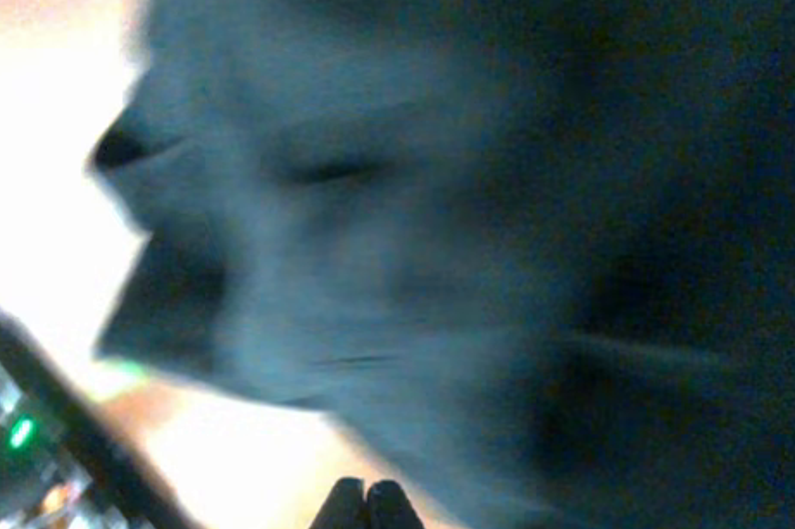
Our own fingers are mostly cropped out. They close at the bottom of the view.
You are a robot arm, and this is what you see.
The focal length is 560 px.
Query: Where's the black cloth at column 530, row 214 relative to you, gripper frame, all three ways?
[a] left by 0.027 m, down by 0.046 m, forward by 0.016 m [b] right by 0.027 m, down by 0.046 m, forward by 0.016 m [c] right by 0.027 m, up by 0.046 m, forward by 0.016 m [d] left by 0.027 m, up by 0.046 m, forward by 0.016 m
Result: [c] right by 0.027 m, up by 0.046 m, forward by 0.016 m
